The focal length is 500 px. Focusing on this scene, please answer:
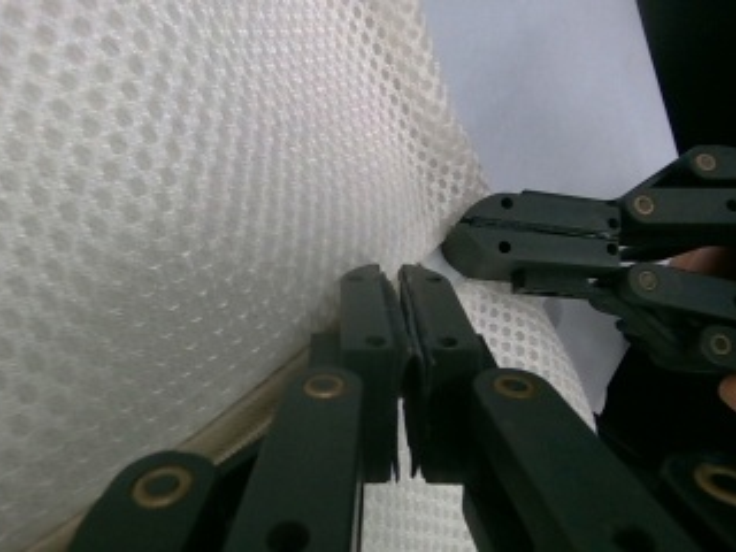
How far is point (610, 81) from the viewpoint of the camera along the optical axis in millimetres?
236

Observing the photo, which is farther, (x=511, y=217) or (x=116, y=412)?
(x=511, y=217)

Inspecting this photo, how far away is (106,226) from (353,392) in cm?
4.5

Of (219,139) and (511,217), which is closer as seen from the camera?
(219,139)

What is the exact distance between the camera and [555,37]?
0.654 ft

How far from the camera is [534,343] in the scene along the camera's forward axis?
145mm

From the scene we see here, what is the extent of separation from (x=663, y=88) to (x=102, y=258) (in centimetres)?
31.1

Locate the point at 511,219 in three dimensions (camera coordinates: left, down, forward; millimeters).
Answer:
(-35, -14, 126)

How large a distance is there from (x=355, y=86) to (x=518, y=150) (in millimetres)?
77

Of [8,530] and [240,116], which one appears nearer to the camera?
[8,530]

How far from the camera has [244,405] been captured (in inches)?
3.16

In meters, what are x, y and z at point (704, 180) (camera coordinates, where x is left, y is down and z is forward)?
(-0.084, -0.024, 0.129)

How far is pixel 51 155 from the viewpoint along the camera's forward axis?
0.070 meters

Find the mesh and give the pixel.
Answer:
(141,208)

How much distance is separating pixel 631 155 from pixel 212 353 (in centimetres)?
23.2

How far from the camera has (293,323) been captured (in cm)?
8.6

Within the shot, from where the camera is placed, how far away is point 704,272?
149mm

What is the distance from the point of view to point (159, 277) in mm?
80
